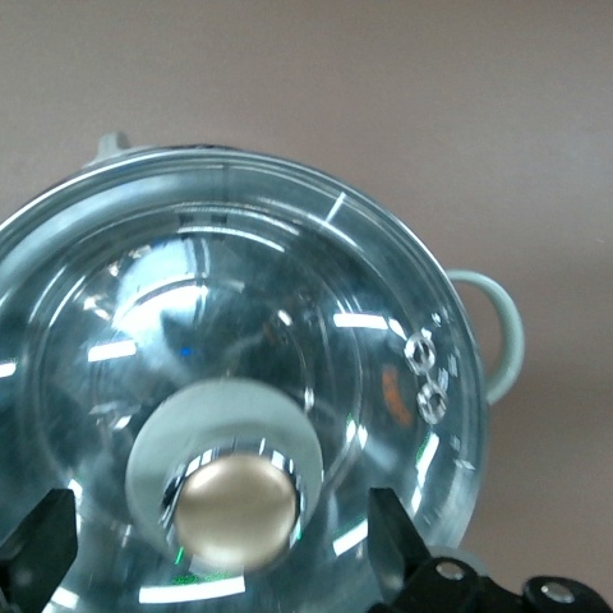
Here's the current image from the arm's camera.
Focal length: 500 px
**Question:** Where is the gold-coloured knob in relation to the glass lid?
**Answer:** The gold-coloured knob is on top of the glass lid.

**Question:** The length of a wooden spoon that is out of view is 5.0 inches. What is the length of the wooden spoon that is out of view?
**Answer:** 5.0 inches

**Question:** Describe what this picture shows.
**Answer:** A pot with a clear glass lid, a gold-coloured knob and pale handles is seen from above against a plain brownish surface, with black gripper fingers at the bottom edge.

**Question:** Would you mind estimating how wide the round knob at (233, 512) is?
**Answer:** 40 millimeters.

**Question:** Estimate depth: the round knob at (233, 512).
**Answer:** 155 millimeters.

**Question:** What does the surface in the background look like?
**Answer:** It is a plain, smooth, brownish surface.

